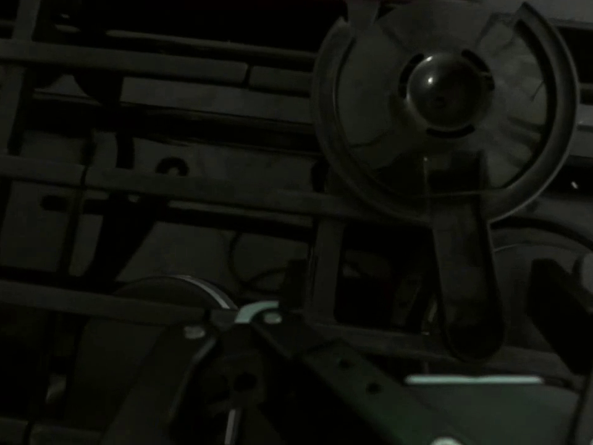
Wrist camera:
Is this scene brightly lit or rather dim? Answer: It's very dim, with most of the scene in deep shadow.
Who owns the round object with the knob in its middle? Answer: Can't tell from the photo.
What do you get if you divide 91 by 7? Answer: Dividing 91 by 7 gives 13.
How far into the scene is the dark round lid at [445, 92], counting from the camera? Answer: Maybe 0.171 meters.
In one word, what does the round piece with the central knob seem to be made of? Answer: Plastic
